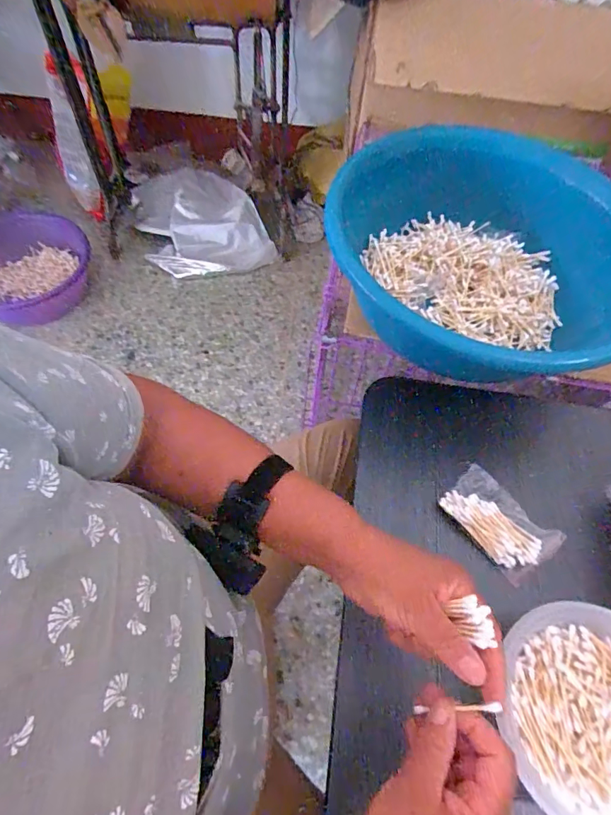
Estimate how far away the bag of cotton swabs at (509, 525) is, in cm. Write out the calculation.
Endpoints: (460, 475), (546, 561)
Actual size ≈ 13.4 cm
Apparent size = sqrt((546 - 460)^2 + (561 - 475)^2) = 122 px
Focal length ≈ 440 px
Distance from the camera = focal length * actual size / apparent size = 440 * 13.4 / 122 = 48.3 cm
